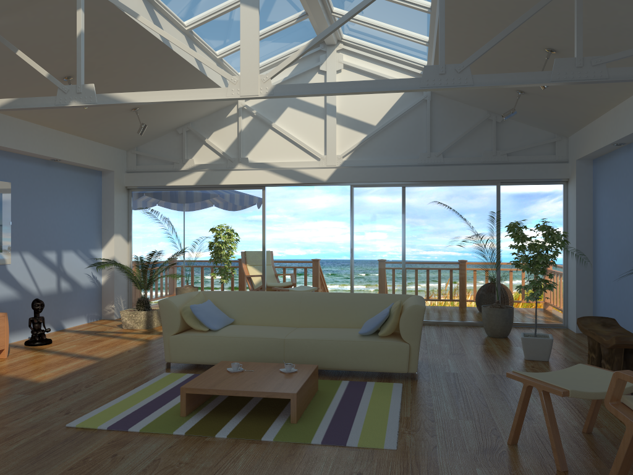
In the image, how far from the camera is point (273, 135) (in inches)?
319

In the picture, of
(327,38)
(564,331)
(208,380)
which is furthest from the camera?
(327,38)

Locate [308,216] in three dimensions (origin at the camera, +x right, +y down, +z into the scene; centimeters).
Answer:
(-22, -55, 1455)

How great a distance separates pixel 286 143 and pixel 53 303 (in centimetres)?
383

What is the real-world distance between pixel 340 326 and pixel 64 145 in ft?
14.2

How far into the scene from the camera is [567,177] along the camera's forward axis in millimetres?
7275

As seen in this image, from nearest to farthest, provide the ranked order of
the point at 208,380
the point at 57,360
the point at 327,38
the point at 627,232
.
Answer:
the point at 208,380 → the point at 57,360 → the point at 627,232 → the point at 327,38

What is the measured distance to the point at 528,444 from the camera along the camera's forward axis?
322 centimetres

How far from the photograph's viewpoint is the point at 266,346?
483 centimetres

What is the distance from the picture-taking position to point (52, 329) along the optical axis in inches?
278

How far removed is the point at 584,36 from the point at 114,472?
14.8 feet

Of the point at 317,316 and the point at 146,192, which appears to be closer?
the point at 317,316

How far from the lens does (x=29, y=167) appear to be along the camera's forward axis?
21.7 feet

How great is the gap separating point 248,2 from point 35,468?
3.28m

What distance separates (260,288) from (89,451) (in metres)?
5.09

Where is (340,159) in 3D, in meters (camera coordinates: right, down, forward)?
(0.35, -1.11, 7.86)

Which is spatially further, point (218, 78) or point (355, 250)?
point (355, 250)

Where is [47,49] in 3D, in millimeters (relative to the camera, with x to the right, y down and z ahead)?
(-2488, -1740, 5066)

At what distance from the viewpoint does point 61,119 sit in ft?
21.6

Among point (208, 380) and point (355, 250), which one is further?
point (355, 250)

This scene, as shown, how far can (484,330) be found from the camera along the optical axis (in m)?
7.17

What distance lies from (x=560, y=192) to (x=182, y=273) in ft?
18.3

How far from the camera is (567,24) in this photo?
4277mm
